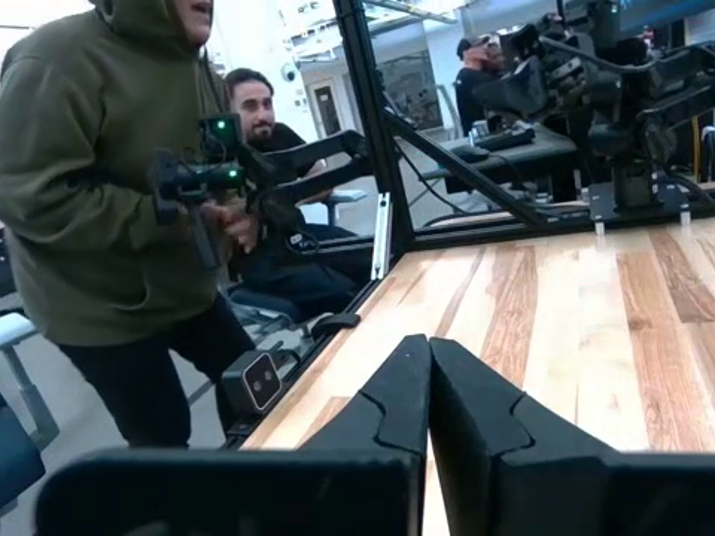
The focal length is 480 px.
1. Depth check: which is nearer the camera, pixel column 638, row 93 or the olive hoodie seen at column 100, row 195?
pixel column 638, row 93
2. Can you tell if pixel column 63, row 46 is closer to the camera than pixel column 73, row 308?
yep
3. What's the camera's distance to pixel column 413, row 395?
roughly 7.2cm
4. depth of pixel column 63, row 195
roughly 69.5cm
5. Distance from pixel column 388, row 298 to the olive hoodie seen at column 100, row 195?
roughly 43.8cm
